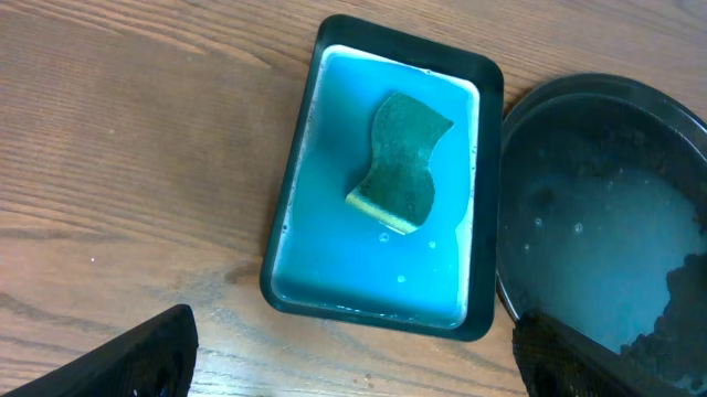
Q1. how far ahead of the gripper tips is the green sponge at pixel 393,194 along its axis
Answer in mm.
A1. 205 millimeters

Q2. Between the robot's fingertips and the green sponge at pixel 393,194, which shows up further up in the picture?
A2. the green sponge at pixel 393,194

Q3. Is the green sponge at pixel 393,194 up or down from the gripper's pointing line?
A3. down

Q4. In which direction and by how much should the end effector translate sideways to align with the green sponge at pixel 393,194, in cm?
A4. 3.2 centimeters right

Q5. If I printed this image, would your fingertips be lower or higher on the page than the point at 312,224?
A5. lower

